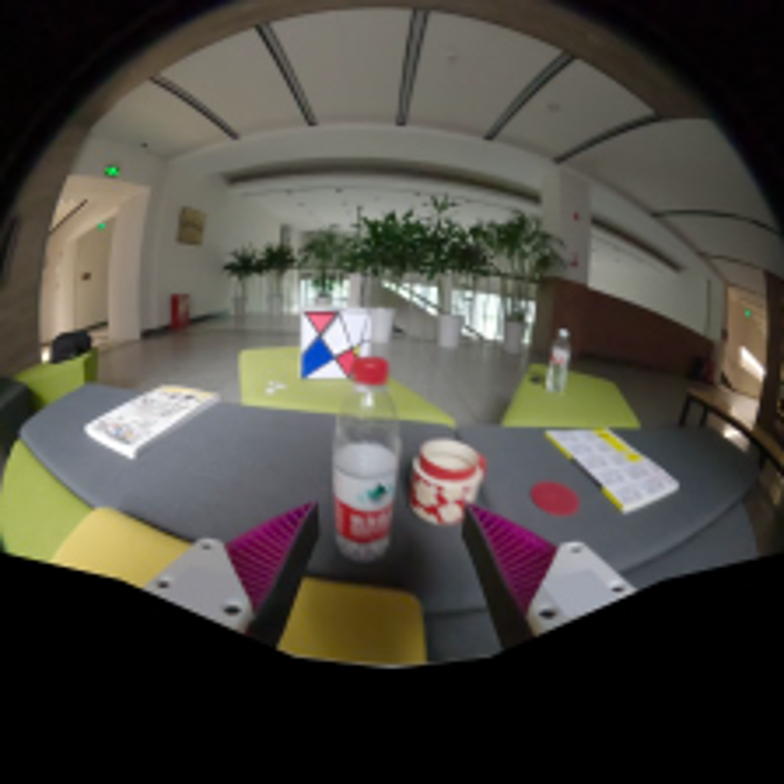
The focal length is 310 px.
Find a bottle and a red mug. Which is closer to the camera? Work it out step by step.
Bottle: pixel (365, 449), depth ≈ 26.8 cm
Red mug: pixel (446, 474), depth ≈ 35.7 cm
Depths: 26.8 < 35.7
Closer: bottle
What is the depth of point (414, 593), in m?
0.271
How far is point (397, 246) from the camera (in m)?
3.293
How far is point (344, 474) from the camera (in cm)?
27.8
